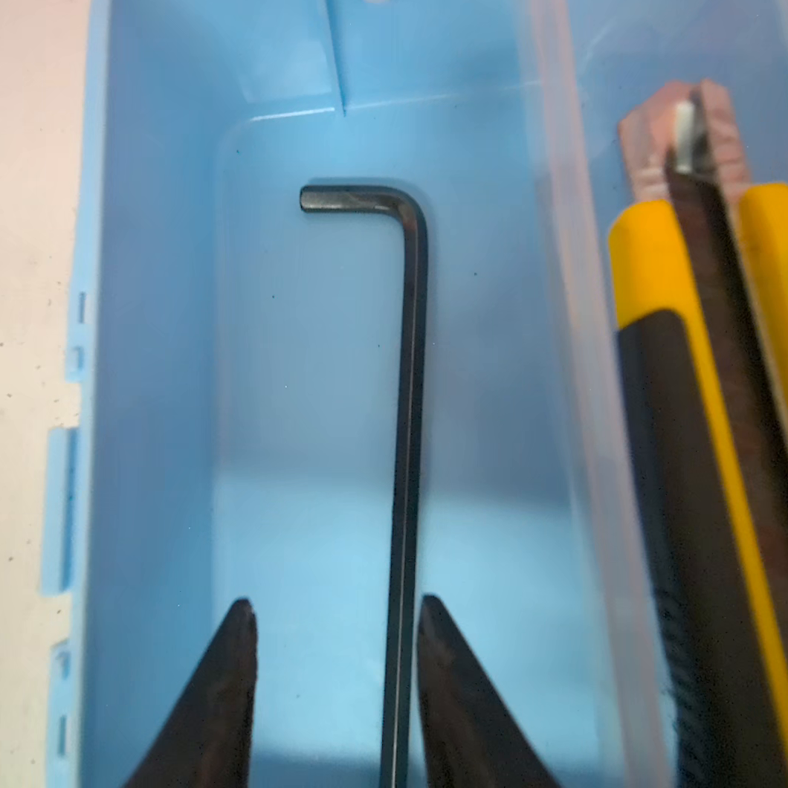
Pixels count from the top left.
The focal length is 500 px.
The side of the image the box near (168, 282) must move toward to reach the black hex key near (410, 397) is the right.
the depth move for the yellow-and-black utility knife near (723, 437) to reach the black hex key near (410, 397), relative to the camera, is farther
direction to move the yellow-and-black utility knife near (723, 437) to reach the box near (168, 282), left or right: left
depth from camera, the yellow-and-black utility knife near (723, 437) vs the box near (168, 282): closer
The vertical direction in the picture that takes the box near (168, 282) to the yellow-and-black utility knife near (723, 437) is down.
